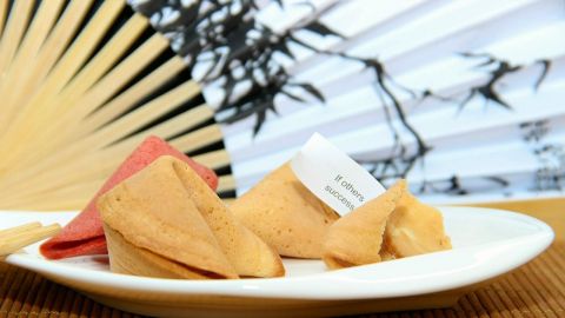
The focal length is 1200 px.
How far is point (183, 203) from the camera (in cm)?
40.0
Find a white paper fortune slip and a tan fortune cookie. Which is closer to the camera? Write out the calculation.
White paper fortune slip: pixel (334, 176), depth ~ 47.5 cm
Tan fortune cookie: pixel (178, 229), depth ~ 39.1 cm
Comparison: 39.1 < 47.5
Closer to the camera: tan fortune cookie
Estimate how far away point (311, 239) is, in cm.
46.2
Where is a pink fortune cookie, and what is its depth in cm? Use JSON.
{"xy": [90, 216], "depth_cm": 46.0}
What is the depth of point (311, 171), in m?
0.474
